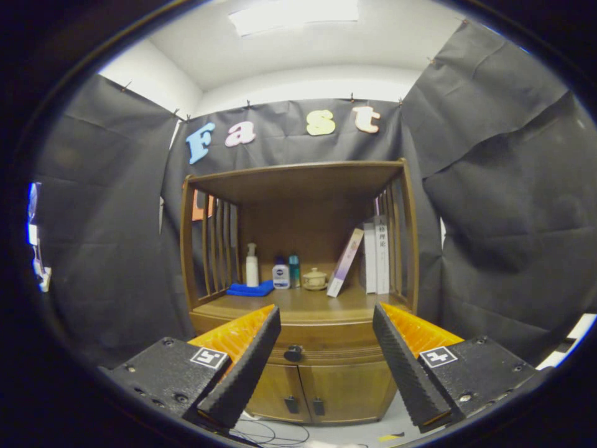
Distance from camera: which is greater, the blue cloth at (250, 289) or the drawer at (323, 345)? blue cloth
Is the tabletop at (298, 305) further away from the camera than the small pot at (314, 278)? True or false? false
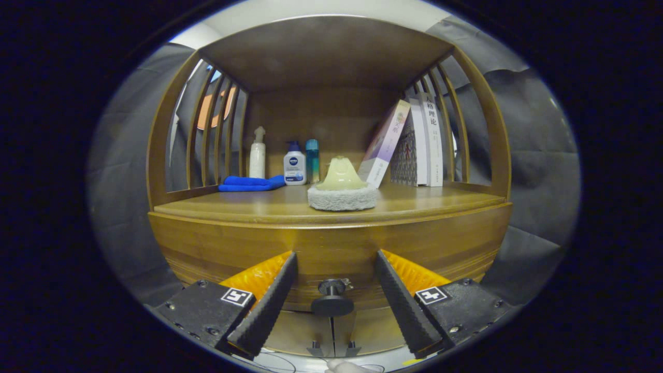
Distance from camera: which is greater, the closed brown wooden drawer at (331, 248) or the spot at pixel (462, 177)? spot at pixel (462, 177)
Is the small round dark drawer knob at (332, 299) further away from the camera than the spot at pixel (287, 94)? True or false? false
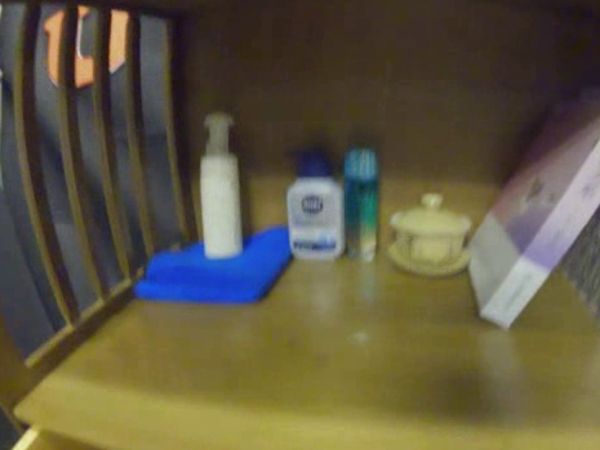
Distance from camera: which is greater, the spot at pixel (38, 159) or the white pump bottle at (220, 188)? white pump bottle at (220, 188)
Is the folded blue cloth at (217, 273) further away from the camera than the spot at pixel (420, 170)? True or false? false
